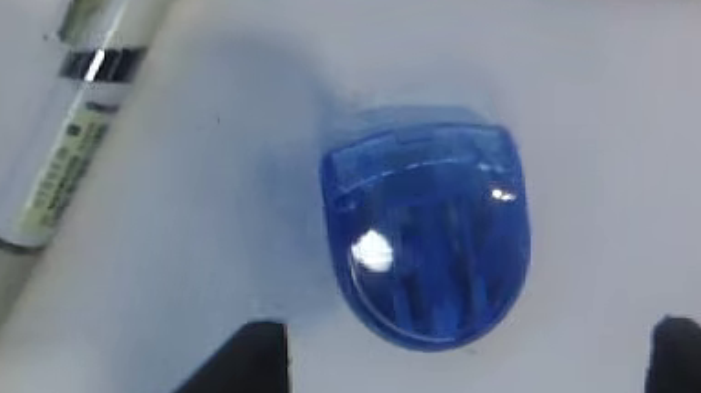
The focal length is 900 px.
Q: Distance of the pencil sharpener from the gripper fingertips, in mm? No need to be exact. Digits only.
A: 44
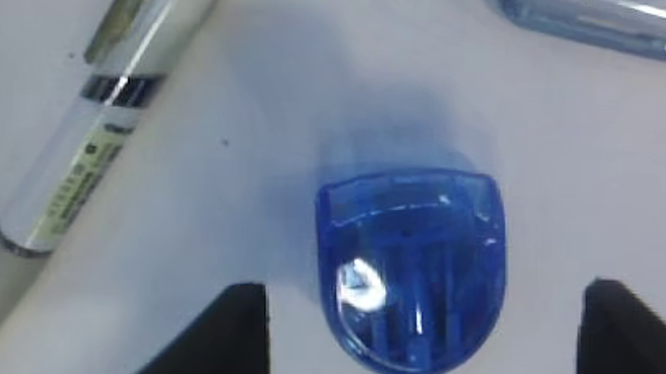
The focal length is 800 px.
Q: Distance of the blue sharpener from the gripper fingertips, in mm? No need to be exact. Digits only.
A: 33
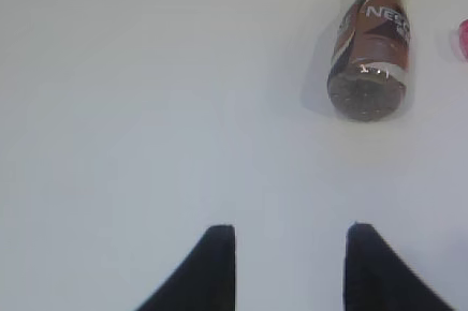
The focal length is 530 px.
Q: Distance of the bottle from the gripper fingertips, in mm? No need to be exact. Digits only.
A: 282
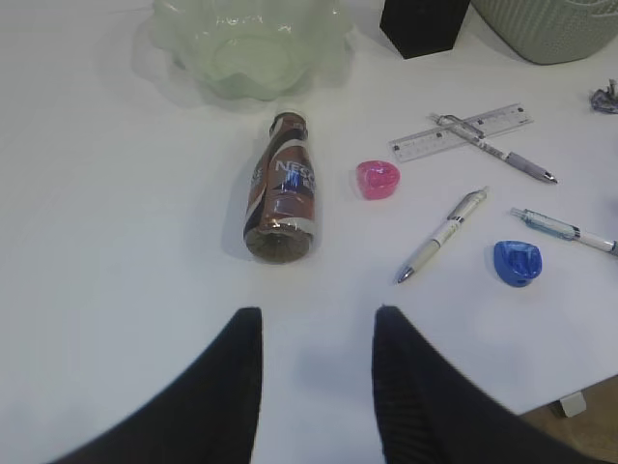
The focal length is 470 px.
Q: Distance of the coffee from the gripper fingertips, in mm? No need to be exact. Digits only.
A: 276
